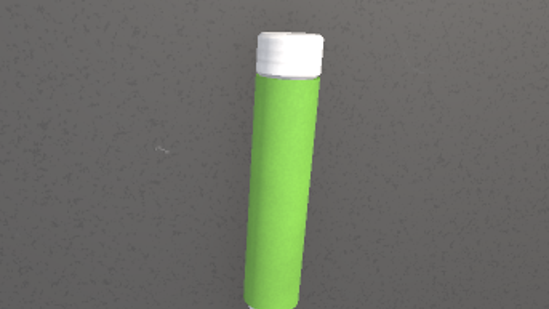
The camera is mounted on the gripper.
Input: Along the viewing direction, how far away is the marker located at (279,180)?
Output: roughly 14.8 centimetres
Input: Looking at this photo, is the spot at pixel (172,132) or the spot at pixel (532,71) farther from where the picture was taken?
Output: the spot at pixel (532,71)
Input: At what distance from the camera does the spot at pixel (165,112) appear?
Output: roughly 15.1 centimetres
